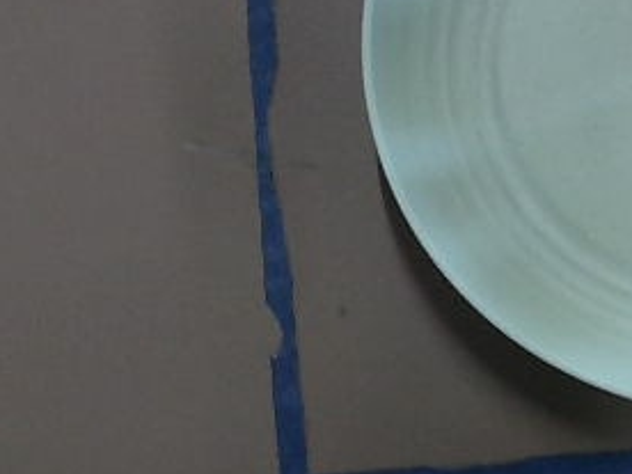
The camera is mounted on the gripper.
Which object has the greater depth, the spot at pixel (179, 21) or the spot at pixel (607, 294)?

The spot at pixel (179, 21)

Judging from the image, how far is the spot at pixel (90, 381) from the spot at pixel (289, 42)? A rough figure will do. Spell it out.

Thirteen centimetres

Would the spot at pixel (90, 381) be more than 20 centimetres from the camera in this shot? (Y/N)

Y

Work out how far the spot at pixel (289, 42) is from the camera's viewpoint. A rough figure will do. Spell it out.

Thirty-six centimetres

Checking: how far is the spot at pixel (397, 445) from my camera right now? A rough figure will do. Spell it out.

Thirty-four centimetres

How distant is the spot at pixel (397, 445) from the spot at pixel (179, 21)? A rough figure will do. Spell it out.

Sixteen centimetres

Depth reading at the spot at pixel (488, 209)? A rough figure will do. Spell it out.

Thirty-three centimetres

